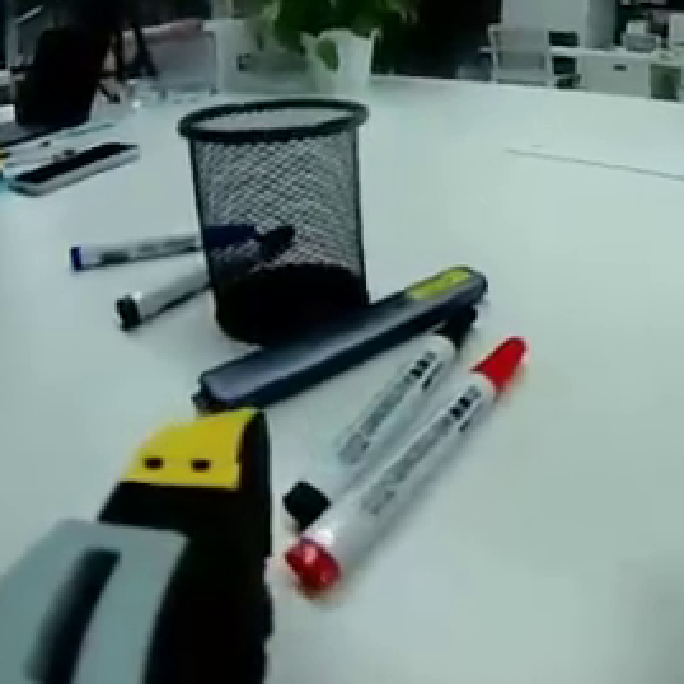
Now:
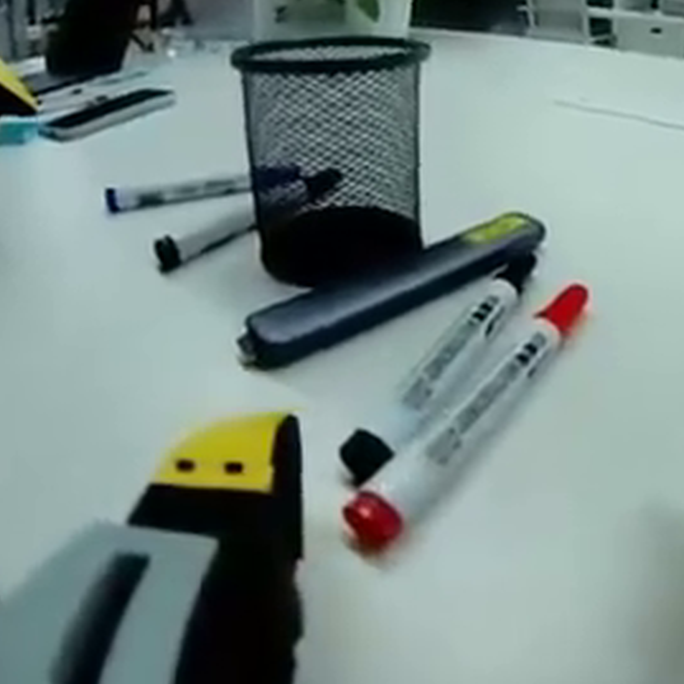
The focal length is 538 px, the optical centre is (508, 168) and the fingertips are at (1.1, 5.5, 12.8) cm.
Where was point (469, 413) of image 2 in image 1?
[402, 465]
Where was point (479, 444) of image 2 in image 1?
[412, 495]
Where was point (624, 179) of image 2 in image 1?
[574, 225]
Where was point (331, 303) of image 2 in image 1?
[279, 361]
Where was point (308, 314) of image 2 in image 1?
[257, 371]
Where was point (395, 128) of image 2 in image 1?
[334, 191]
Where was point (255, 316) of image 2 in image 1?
[208, 374]
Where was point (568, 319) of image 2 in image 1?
[504, 372]
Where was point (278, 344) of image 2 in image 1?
[229, 401]
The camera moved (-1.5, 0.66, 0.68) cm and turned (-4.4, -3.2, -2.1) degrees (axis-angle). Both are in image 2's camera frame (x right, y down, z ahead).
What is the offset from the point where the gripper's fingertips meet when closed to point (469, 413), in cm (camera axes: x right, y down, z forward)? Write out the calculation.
Same point in image 1: (402, 465)
Lens distortion: too large to triangulate
Estimated depth: about 14.3 cm
Right of the camera: about -1.1 cm
Down from the camera: about 7.1 cm
From the fingertips = (right, down, depth) - fingertips = (-1.1, 7.1, 14.3) - (1.1, 5.5, 12.8) = (-2.2, 1.6, 1.5) cm
Between the fingers? no
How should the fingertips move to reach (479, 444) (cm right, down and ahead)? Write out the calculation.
Same point in image 1: (412, 495)
Lens distortion: too large to triangulate
Estimated depth: about 14.1 cm
Right of the camera: about -0.9 cm
Down from the camera: about 8.0 cm
From the fingertips = (right, down, depth) - fingertips = (-0.9, 8.0, 14.1) - (1.1, 5.5, 12.8) = (-2.0, 2.5, 1.3) cm
Between the fingers? no
